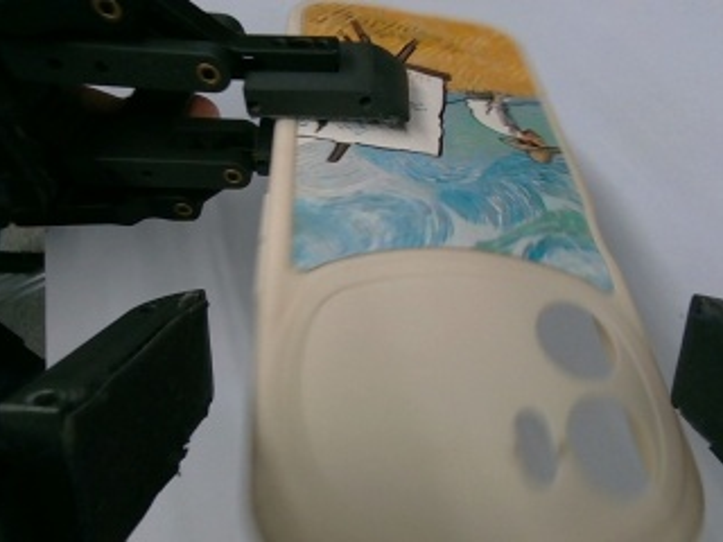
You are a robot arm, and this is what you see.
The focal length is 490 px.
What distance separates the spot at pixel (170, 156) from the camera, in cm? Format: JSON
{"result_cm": 14.6}

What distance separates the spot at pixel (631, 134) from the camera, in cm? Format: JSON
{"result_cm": 22.1}

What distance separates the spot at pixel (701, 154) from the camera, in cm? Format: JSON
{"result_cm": 20.6}

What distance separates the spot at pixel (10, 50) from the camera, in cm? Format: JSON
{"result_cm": 11.5}

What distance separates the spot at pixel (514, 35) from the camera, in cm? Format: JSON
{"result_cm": 27.8}

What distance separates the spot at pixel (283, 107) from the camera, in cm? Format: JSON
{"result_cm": 13.0}

